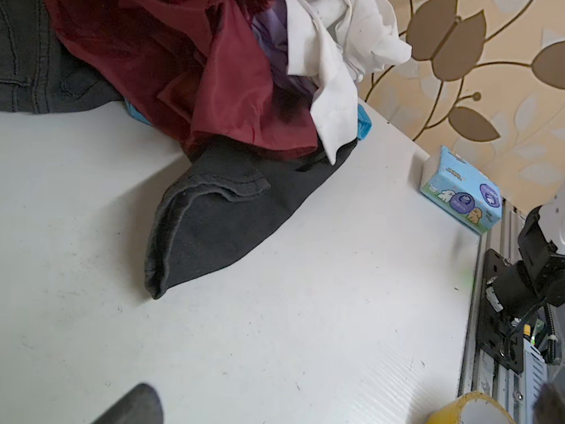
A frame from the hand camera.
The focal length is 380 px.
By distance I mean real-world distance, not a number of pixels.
[request] What distance separates point (104, 241) from point (172, 317)? No need to be exact.
[reply] approximately 89 millimeters
[request] hey which is further back, point (538, 366) or point (104, 241)
[reply] point (538, 366)
[request] Point (474, 203) — depth? No need to be exact.
[reply] approximately 576 millimeters
